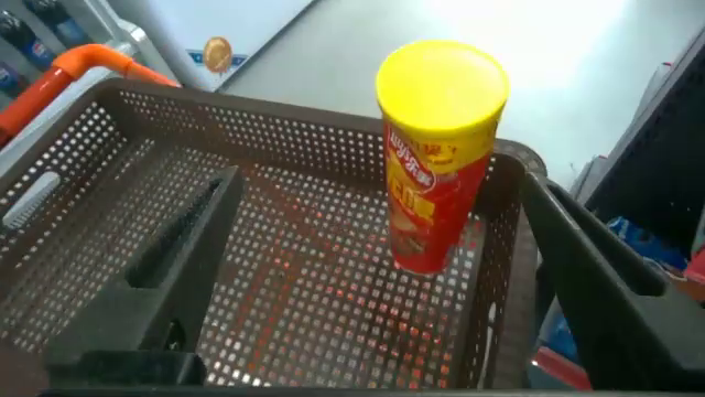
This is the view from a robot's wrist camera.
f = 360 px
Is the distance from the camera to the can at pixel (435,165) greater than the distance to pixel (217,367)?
No
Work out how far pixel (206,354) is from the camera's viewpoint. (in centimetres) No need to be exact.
Approx. 33 cm
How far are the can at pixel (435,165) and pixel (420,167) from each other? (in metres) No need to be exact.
Approx. 0.01 m
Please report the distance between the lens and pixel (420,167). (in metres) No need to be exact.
Approx. 0.21 m
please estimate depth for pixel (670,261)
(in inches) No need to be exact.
Approx. 20 in
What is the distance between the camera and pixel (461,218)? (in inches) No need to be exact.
Approx. 10 in
